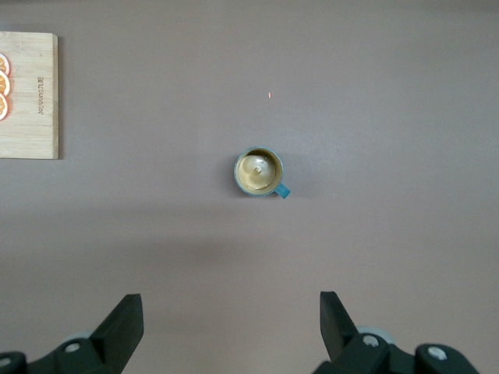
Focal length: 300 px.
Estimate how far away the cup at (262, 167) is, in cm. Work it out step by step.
True size ≈ 8.8 cm
Endpoints: (260, 195), (264, 147)
Size in the image = √((264 - 260)² + (195 - 147)²) = 48 px
Depth = focal length · true size / size in the image = 300 · 8.8 / 48 = 55.0 cm
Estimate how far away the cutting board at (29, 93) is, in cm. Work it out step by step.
True size ≈ 23.7 cm
Endpoints: (29, 33), (29, 158)
Size in the image = 158 - 33 = 125 px
Depth = focal length · true size / size in the image = 300 · 23.7 / 125 = 56.9 cm
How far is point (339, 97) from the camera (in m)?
0.58
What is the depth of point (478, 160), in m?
0.59
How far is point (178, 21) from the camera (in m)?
0.58
